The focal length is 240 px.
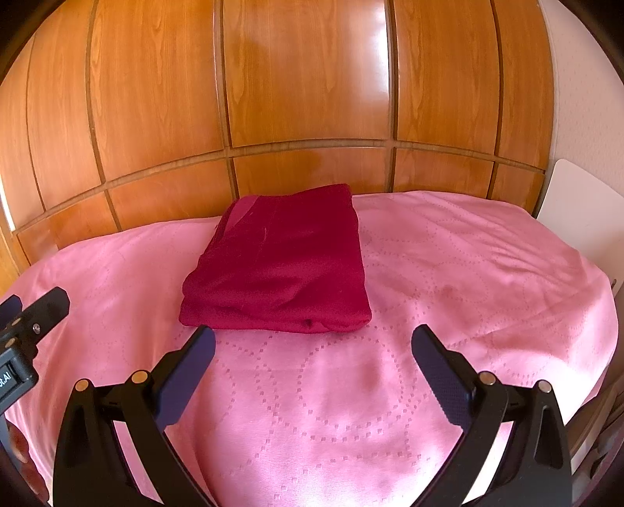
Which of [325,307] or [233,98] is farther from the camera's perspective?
[233,98]

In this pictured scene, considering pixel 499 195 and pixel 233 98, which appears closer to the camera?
pixel 233 98

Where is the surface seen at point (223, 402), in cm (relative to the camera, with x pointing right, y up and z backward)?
(-7.8, -13.0, -16.9)

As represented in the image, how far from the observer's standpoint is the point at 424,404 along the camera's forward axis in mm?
156

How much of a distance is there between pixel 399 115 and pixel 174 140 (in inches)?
20.46

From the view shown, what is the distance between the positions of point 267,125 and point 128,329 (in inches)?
17.86

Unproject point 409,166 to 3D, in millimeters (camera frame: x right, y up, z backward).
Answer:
(239, 215, -522)

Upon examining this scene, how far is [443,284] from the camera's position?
28.4 centimetres

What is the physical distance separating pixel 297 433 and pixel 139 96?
0.683m

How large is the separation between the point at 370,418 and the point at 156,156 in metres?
0.631

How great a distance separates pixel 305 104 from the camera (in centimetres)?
43.5

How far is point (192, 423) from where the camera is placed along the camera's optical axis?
0.150 meters

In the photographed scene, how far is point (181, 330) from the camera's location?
0.237 meters

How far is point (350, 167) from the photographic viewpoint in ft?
1.696

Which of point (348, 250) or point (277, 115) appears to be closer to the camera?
point (348, 250)

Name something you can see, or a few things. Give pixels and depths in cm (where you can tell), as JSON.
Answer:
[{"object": "pink bedspread", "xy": [448, 273], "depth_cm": 30.2}, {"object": "dark red garment", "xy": [281, 265], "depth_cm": 25.8}, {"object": "glossy wooden panelled wall", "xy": [304, 85], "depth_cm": 41.2}, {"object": "white panel", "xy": [581, 217]}]

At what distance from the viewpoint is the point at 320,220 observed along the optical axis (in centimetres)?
33.4

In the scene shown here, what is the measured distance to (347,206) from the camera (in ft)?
1.215
